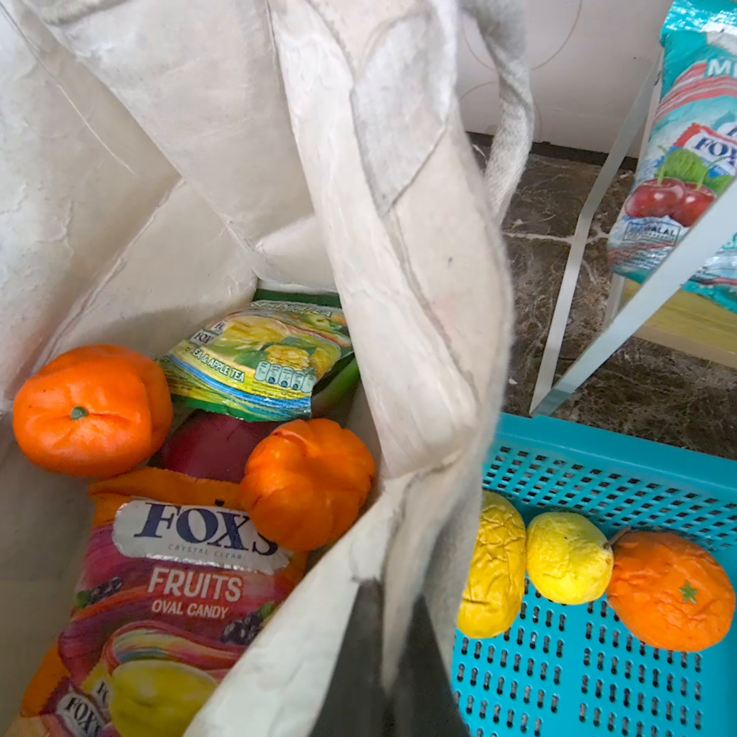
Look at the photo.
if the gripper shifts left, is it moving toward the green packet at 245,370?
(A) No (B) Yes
(B)
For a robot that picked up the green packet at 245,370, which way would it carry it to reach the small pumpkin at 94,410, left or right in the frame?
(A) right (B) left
(B)
